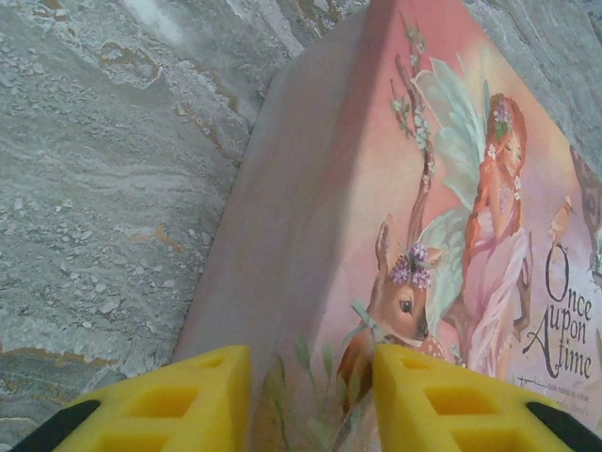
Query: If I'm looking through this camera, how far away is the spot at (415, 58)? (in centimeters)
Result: It's about 11.3 cm away.
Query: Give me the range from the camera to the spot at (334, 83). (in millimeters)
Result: It's about 120 mm away.
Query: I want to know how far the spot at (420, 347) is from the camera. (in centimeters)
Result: I'd say 10.6 cm.
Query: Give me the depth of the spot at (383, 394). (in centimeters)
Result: About 8.1 cm.
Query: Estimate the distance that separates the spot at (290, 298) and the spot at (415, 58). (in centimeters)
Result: About 8.2 cm apart.
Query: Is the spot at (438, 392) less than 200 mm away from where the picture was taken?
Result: Yes
